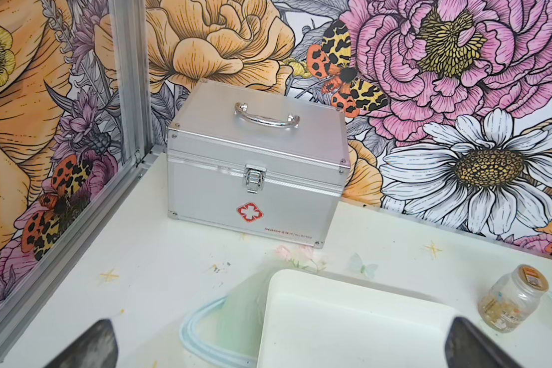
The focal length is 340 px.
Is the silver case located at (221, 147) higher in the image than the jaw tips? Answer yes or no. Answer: Yes.
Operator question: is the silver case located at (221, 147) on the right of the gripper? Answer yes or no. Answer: No.
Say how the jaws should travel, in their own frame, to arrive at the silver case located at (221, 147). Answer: 3.5 inches left, 4.5 inches down, 13.6 inches forward.
